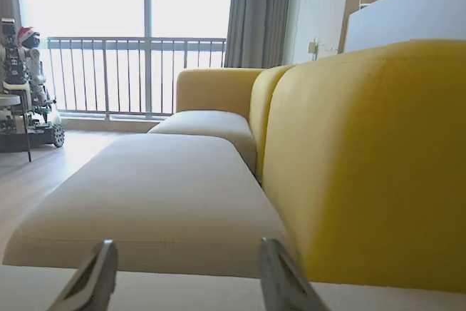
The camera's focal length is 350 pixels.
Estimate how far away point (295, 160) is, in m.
0.854
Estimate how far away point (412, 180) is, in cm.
51.8
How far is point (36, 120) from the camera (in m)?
2.951
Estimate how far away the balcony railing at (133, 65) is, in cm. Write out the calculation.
Actual span ≈ 78.4 cm
Edge pixels: (133, 115), (134, 38)
Apparent span = sqrt((134 - 133)^2 + (115 - 38)^2) = 77 px
Depth = focal length * actual span / apparent span = 350 * 78.4 / 77 = 356.4 cm
